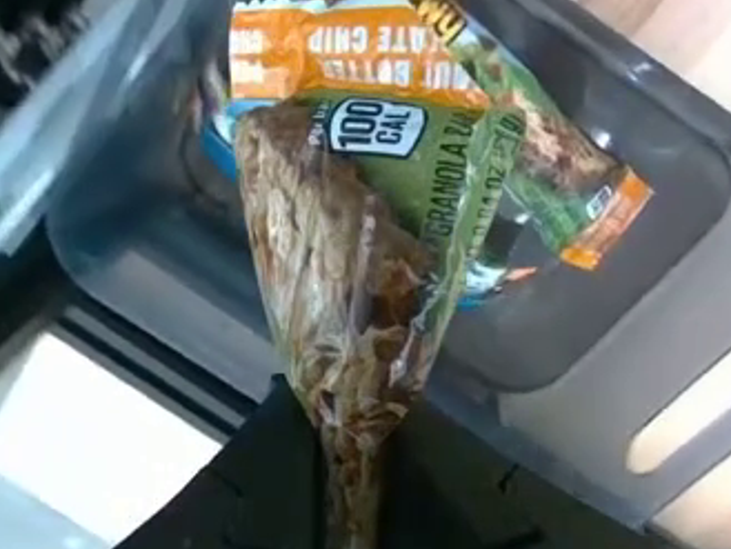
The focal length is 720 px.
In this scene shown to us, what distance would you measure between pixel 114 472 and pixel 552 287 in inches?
8.48

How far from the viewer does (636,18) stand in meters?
0.24

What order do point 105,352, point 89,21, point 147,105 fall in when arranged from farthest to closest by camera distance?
1. point 105,352
2. point 89,21
3. point 147,105

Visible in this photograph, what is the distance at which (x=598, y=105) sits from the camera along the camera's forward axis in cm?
24.9

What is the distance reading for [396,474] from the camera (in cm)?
8.4

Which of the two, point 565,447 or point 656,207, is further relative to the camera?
point 565,447

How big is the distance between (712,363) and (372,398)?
233 mm

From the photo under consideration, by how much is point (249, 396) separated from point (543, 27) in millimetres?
168

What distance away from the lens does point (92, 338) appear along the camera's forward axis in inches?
11.02

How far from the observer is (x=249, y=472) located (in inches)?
2.83

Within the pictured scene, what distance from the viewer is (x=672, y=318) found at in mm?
276

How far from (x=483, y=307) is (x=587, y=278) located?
1.52 inches

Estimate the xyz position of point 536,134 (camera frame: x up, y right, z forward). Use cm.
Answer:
(4.2, 5.1, 22.6)

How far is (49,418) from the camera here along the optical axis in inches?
12.84

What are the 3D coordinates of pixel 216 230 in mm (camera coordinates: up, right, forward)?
(17, -56, 266)

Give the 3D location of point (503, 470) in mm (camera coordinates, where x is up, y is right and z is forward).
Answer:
(-20, 14, 75)

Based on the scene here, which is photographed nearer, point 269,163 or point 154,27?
point 269,163

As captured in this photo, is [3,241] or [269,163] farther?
[3,241]

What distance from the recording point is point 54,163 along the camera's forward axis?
0.627 feet

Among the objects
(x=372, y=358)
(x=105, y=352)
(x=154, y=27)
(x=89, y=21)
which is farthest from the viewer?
(x=105, y=352)

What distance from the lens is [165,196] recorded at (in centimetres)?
25.7

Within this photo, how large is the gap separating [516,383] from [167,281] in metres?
0.14
